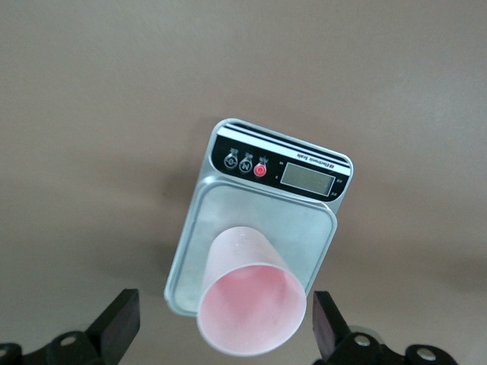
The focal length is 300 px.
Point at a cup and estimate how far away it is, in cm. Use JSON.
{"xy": [261, 311], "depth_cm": 23.3}
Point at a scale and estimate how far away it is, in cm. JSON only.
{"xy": [269, 182], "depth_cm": 28.8}
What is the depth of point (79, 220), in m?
0.286
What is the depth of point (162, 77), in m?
0.259
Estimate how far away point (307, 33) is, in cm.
26.8
